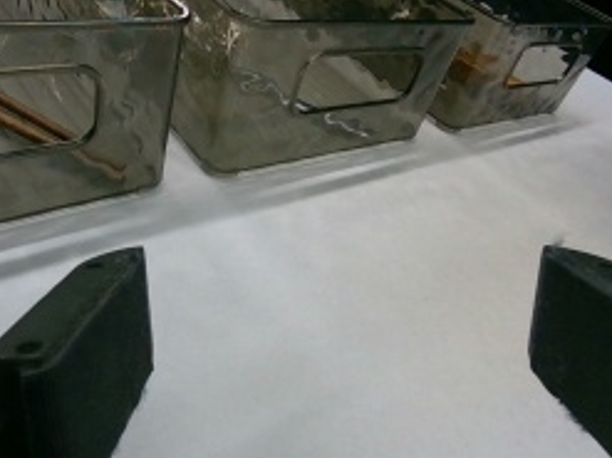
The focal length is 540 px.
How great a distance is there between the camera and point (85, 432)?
67 millimetres

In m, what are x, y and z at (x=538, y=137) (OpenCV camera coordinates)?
(0.172, -0.068, 0.401)

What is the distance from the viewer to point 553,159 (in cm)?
37.7

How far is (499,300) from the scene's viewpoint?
0.244m

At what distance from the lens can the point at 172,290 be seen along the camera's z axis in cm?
19.6

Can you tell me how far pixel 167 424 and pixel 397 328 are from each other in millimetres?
97

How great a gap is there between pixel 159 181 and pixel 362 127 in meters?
0.117

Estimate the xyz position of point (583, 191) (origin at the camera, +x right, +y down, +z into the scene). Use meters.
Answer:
(0.181, -0.024, 0.353)

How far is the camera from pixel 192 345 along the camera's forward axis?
181mm

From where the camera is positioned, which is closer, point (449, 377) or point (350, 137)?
point (449, 377)

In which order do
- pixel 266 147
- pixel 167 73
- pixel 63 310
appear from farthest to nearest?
pixel 266 147, pixel 167 73, pixel 63 310

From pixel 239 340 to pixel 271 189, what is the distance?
93 millimetres

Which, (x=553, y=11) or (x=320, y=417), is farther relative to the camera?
(x=553, y=11)

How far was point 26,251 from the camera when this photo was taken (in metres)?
0.191

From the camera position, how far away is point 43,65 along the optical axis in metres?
0.166

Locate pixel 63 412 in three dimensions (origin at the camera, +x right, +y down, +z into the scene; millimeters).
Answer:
(-28, 21, 61)

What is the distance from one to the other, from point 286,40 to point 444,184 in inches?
5.30

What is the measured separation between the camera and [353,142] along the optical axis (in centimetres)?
29.8

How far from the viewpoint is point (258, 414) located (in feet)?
0.551

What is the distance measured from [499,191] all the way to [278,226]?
6.00 inches

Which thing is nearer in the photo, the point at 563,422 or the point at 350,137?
the point at 563,422

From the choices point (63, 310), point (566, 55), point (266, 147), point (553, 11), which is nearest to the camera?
point (63, 310)
